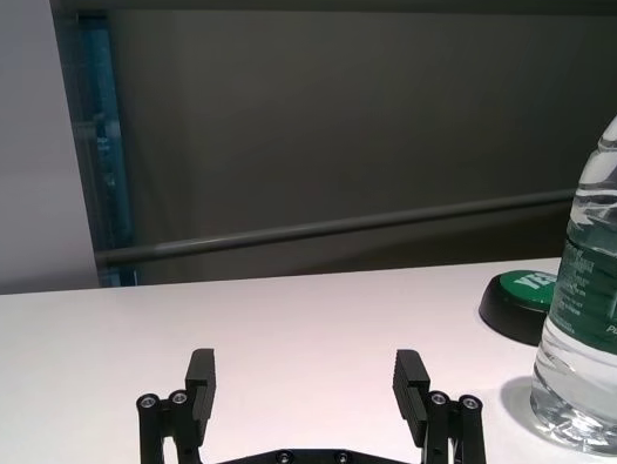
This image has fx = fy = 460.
Which lies at a shorter distance from the camera: the spot at pixel (195, 143) or the spot at pixel (563, 188)? Answer: The spot at pixel (195, 143).
Which lies at a shorter distance from the camera: the spot at pixel (75, 273) or the spot at pixel (514, 195)? Answer: The spot at pixel (75, 273).
Which lies at a shorter distance from the camera: the spot at pixel (439, 22) or the spot at pixel (225, 441)? Answer: The spot at pixel (225, 441).
How far away does the spot at pixel (409, 193) sit from the point where this was shot (mm)? Answer: 1035 mm.
The spot at pixel (75, 273) and the spot at pixel (514, 195): distance (mm)? Answer: 1003 mm.
What's the distance between the spot at pixel (563, 188) and the spot at pixel (439, 22) (mm)? Answer: 549 mm.
